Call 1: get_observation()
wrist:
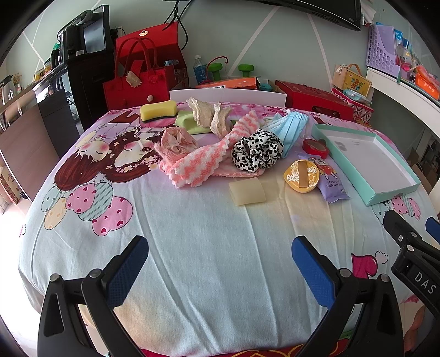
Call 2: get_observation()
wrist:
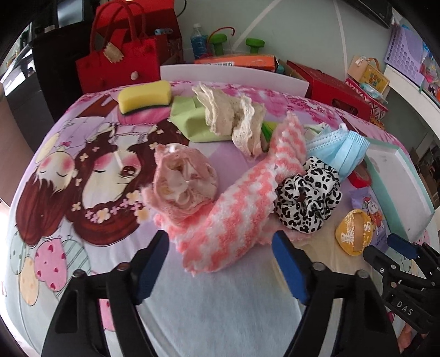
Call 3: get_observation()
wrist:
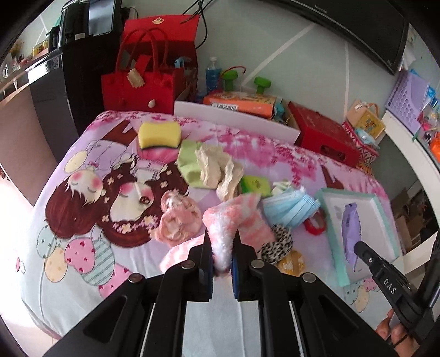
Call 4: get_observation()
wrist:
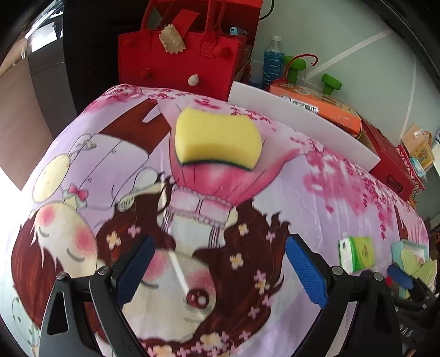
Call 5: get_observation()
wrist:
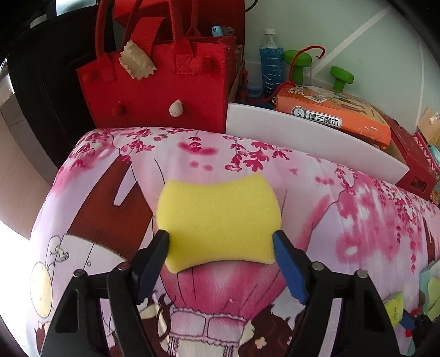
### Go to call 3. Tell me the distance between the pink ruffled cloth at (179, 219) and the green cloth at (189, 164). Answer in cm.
~10.9 cm.

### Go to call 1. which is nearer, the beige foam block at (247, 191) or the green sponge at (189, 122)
The beige foam block.

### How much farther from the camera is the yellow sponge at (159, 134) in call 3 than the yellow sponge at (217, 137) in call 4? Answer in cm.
16.7 cm.

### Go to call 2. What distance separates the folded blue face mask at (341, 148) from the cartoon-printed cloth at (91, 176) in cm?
~30.7 cm.

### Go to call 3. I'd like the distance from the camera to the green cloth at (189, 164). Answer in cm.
~29.3 cm.

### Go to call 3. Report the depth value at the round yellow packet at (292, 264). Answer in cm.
~23.1 cm.

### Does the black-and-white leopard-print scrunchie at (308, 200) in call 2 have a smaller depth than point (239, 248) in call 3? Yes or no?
No.

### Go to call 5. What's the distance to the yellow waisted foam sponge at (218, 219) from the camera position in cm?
~11.8 cm.

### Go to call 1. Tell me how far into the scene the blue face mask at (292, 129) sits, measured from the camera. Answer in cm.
~25.2 cm.

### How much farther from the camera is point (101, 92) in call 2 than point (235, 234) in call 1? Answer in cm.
12.5 cm.

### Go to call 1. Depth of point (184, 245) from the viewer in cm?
~16.8 cm.

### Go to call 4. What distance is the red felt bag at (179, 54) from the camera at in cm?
~25.7 cm.

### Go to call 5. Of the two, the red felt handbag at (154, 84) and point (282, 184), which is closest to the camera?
Point (282, 184).

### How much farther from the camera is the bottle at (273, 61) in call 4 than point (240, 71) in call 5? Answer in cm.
7.0 cm.

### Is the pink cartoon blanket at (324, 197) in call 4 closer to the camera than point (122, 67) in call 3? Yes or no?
Yes.

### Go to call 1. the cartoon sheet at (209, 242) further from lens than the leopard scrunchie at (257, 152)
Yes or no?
No.

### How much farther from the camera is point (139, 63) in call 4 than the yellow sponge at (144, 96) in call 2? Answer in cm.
4.2 cm.

